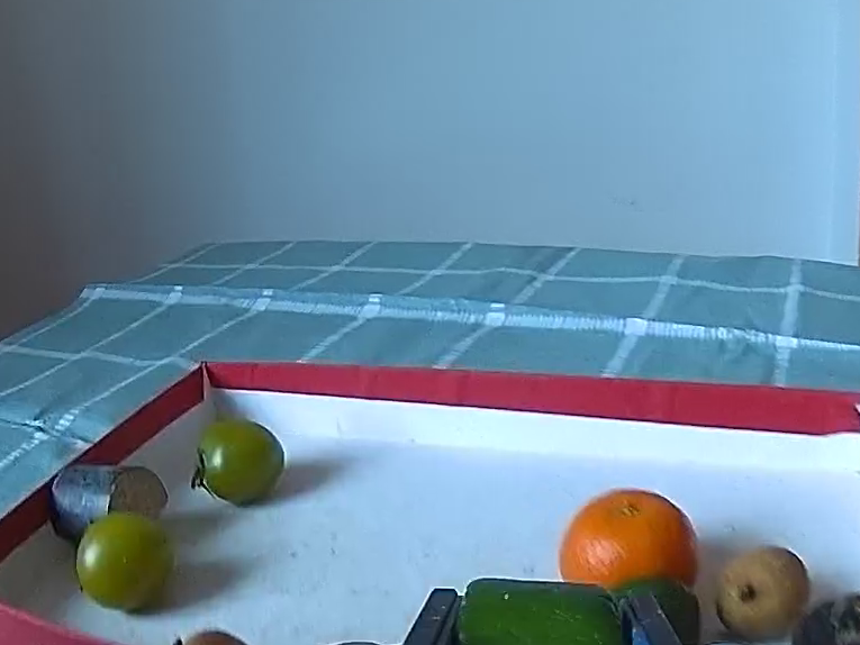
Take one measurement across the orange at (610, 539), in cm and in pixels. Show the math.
Physical span ≈ 4.1 cm
Edges: (562, 542), (693, 535)
Span in pixels = √((693 − 562)² + (542 − 535)²) = 131 px
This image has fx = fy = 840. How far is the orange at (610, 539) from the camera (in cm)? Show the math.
Distance = focal length × physical span ÷ span in pixels = 840 × 4.1 ÷ 131 = 26.3 cm
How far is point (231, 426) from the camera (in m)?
0.330
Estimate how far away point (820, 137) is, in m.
0.831
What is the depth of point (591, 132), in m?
0.853
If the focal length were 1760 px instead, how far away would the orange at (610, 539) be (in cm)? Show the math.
Distance = focal length × physical span ÷ span in pixels = 1760 × 4.1 ÷ 131 = 55.1 cm
